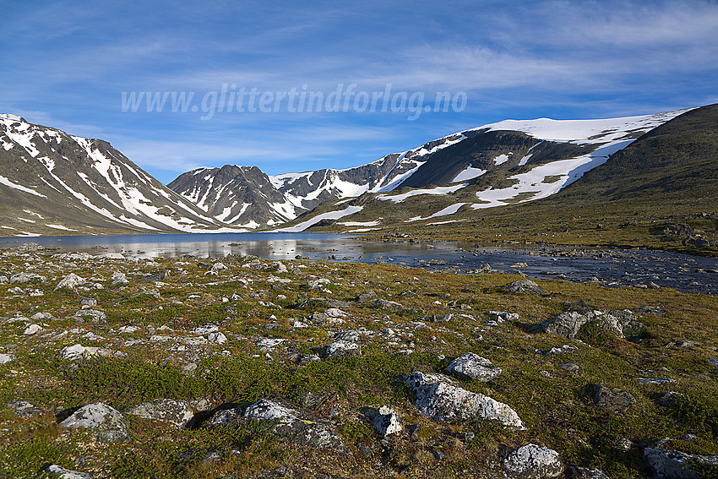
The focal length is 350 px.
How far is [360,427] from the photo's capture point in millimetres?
10648

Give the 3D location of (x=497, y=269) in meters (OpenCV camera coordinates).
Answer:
(22.78, 5.02, 57.41)

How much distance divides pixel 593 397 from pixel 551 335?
8124 millimetres

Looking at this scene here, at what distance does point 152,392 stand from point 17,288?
67.7 feet

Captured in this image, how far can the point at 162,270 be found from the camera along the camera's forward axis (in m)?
35.3

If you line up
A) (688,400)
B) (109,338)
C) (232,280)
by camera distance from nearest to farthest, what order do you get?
(688,400), (109,338), (232,280)

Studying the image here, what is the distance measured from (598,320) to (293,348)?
18072 millimetres

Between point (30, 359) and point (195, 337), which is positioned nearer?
point (30, 359)

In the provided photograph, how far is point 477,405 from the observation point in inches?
450

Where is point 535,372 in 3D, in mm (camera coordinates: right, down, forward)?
(7354, 5546, 14461)

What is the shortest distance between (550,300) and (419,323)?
16317 millimetres

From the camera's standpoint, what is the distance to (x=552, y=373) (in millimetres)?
14453

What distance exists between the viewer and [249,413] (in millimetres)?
10414

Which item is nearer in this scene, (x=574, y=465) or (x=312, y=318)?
(x=574, y=465)

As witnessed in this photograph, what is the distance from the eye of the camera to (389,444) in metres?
9.98

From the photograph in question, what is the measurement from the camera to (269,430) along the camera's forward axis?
31.7ft

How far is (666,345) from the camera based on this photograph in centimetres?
1920

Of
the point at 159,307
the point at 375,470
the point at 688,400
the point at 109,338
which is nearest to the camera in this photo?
the point at 375,470

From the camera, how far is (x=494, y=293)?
34.2 metres

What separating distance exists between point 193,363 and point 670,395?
56.7 feet

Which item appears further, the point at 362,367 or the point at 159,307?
the point at 159,307

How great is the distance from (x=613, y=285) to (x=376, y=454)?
142ft

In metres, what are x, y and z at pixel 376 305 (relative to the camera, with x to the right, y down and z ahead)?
(1.27, 4.85, 25.61)
